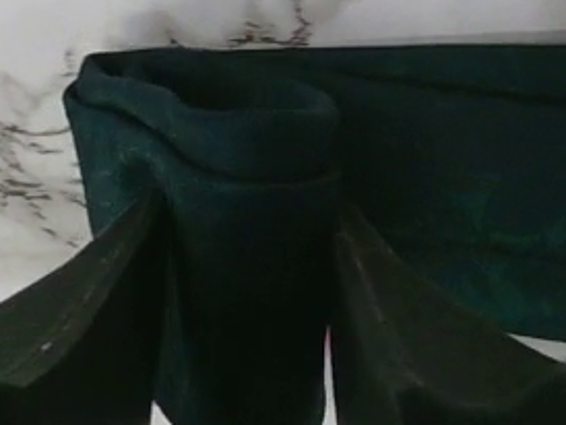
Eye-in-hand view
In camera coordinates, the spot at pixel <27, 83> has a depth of 7.1 in.
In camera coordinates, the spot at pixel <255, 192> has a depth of 4.9 in.
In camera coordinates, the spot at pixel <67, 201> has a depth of 7.6 in.
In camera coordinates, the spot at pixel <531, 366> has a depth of 3.0 in.
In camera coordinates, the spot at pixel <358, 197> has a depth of 6.5 in.
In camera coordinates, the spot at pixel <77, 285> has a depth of 4.0 in.
